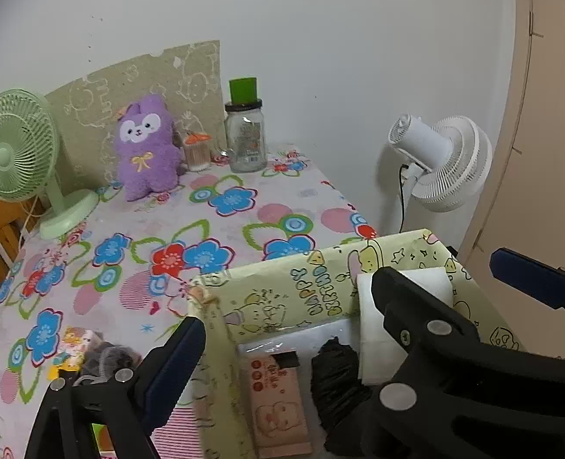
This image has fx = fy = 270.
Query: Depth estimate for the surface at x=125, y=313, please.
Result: About 10.6 inches.
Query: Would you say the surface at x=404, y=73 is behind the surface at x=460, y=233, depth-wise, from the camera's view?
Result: No.
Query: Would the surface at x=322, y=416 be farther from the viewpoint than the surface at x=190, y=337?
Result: Yes.
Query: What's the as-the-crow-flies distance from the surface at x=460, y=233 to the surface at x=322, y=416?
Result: About 53.2 inches.
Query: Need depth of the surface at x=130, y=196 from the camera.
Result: About 18.7 inches.
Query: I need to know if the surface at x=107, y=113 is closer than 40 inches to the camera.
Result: Yes.
